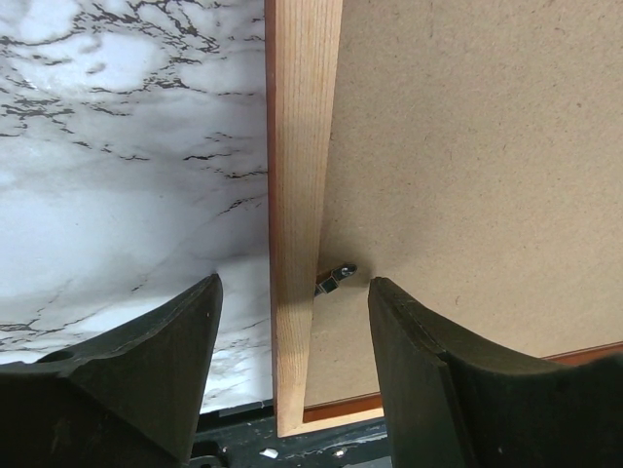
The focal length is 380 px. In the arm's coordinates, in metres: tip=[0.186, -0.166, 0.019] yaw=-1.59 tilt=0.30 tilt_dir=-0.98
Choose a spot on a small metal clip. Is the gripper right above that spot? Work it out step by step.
Small metal clip: pixel (327, 282)
Spot straight below the gripper: (297, 286)
Gap right in the picture ~ 0.011 m
Gap up in the picture ~ 0.002 m
Picture right, in the arm's axes = (cos(yaw), sin(yaw)) = (cos(-1.59), sin(-1.59)) = (-0.019, -1.000)
Picture up, in the arm's axes = (-sin(yaw), cos(yaw)) = (1.000, -0.019)
Move = gap right * picture right + gap up * picture up = 0.011 * (-0.019, -1.000) + 0.002 * (1.000, -0.019) = (0.002, -0.011) m
Goal = tip + move = (0.186, -0.166) + (0.002, -0.011) = (0.188, -0.177) m
Length of the move = sqrt(0.002**2 + (-0.011)**2) = 0.011 m
Lined up (within 0.02 m)? 0.011 < 0.02, so yes
